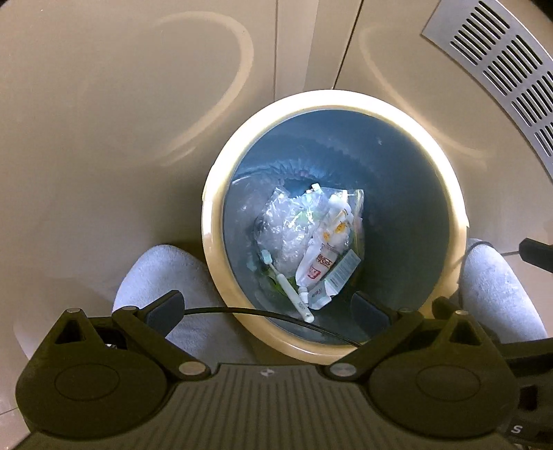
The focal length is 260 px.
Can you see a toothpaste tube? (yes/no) Yes.
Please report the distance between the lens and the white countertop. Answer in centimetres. This image doesn't seem to have a white countertop in it.
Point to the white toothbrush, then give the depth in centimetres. (287, 287), 39.6 cm
